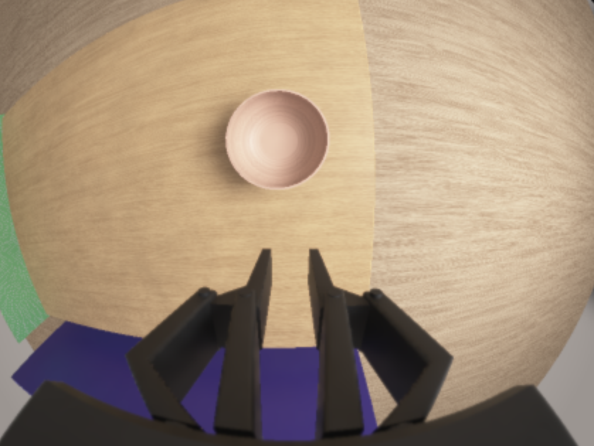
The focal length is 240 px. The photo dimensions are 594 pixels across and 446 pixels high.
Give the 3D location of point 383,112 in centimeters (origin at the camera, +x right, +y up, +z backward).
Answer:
(42.5, 54.6, -104.2)

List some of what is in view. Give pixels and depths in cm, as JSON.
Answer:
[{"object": "bowl", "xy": [277, 139], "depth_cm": 36.2}]

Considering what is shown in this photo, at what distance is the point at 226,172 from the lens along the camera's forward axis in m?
0.379

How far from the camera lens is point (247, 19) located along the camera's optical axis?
302 mm

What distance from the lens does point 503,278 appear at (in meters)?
1.313

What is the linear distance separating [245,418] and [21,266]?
1.025 meters

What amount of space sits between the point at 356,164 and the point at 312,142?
0.082m

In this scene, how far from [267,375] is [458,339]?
1777 mm

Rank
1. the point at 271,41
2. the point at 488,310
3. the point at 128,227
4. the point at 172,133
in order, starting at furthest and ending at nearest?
the point at 488,310, the point at 128,227, the point at 172,133, the point at 271,41

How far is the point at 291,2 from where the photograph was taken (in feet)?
0.961

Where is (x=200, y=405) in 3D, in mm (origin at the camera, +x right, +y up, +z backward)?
(-213, -404, -390)

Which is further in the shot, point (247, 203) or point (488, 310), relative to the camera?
point (488, 310)

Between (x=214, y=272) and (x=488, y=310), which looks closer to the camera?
(x=214, y=272)

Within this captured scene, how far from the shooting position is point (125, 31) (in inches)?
11.31

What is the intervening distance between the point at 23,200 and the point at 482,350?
10.121 ft

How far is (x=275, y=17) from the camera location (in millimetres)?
303

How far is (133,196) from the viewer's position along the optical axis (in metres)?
0.386

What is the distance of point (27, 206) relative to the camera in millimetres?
380
